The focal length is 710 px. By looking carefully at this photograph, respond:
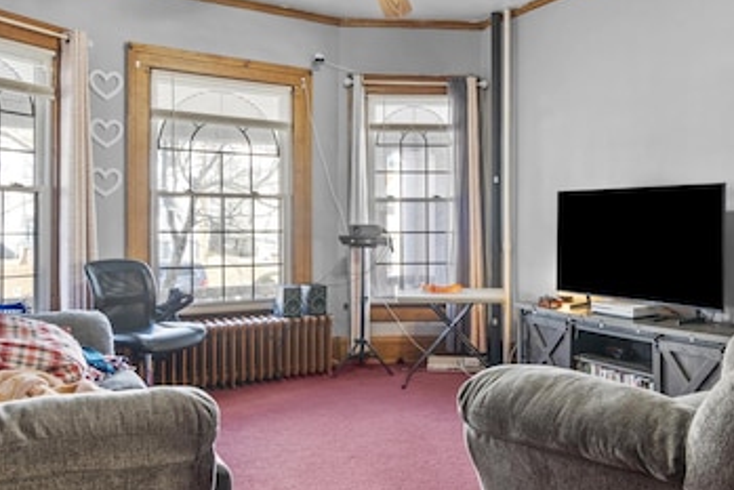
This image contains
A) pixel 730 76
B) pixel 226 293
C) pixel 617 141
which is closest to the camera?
pixel 730 76

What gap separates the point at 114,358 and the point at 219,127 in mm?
2335

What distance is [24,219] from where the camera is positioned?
446 centimetres

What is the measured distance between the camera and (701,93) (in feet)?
12.7

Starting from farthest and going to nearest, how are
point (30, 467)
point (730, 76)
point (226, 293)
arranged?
point (226, 293)
point (730, 76)
point (30, 467)

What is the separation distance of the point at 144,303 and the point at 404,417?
168 cm

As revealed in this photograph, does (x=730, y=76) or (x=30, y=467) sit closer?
(x=30, y=467)

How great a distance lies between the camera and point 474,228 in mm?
5459

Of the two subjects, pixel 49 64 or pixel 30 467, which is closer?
pixel 30 467

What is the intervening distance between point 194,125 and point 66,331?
2.22 meters

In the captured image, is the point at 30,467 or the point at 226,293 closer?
the point at 30,467

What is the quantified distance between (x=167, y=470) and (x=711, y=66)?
11.7ft

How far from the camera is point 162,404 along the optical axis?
1630 mm

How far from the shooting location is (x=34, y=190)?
4.47 m

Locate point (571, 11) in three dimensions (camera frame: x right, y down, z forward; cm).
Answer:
(141, -161, 477)

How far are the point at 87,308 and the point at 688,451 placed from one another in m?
3.86

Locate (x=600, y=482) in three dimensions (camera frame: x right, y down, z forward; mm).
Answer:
(520, 526, 1560)

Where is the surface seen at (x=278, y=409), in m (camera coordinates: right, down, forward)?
(-0.52, 0.98, 4.35)

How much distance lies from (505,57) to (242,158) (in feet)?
6.84

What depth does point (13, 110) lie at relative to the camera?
4.40 meters

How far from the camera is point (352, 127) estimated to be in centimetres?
556

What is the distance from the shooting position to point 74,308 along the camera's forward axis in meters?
4.42

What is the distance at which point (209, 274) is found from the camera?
208 inches
